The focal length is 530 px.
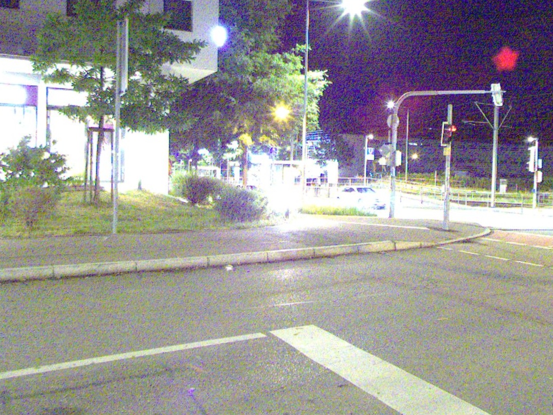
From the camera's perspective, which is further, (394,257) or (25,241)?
(394,257)

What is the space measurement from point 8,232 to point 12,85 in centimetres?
1212

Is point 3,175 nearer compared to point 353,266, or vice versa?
point 353,266

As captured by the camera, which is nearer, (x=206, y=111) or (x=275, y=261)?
(x=275, y=261)

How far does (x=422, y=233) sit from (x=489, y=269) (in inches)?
176

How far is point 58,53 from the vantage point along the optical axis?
16766mm

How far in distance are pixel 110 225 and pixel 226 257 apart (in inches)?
103

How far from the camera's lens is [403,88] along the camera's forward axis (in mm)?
21908

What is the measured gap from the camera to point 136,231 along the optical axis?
9635 mm

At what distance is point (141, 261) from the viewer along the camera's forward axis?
754 centimetres

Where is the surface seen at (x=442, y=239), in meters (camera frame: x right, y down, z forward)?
(3.83, 0.70, 12.19)

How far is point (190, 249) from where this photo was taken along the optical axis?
330 inches

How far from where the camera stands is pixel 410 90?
22.3 meters

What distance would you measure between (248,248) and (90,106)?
7119mm

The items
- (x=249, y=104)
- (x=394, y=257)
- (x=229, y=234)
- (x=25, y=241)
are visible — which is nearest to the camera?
(x=25, y=241)

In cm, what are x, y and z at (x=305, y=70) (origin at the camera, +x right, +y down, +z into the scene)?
(177, -805, 3182)

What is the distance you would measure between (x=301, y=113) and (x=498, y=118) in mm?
18022

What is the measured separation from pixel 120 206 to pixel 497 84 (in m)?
19.3

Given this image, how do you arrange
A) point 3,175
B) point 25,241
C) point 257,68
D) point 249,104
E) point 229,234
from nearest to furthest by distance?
1. point 25,241
2. point 229,234
3. point 3,175
4. point 249,104
5. point 257,68

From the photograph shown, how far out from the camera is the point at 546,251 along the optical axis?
34.4 feet

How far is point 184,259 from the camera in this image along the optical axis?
7898mm

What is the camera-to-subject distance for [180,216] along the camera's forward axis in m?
12.2

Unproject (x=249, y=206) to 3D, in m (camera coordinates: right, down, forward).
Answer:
(-0.64, -0.02, 12.55)
